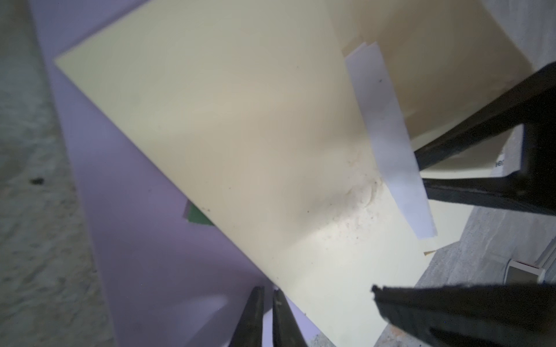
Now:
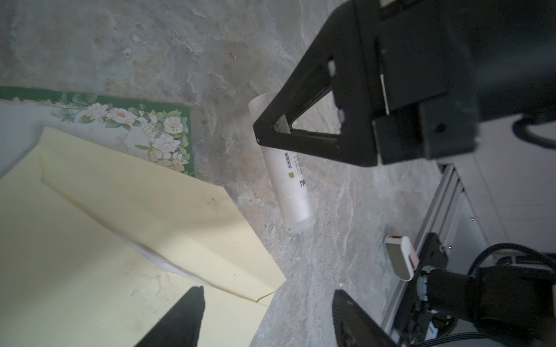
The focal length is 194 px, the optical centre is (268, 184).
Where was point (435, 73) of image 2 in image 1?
moved
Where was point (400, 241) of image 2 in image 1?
[541, 273]
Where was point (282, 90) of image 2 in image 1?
moved
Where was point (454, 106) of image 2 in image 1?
moved
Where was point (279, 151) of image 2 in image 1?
moved
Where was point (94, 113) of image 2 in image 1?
out of view
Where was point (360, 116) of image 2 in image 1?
moved
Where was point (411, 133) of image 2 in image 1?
moved
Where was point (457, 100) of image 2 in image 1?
moved
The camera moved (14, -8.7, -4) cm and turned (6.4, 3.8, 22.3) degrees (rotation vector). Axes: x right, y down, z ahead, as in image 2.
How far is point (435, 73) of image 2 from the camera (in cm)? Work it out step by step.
Match in image 1: it moved, so can't triangulate
Depth by eye ≈ 6.8 cm
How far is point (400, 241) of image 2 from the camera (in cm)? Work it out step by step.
Match in image 1: (541, 273)
Lens distortion: small, but non-square pixels can throw off triangulation
Depth by eye ≈ 30.0 cm
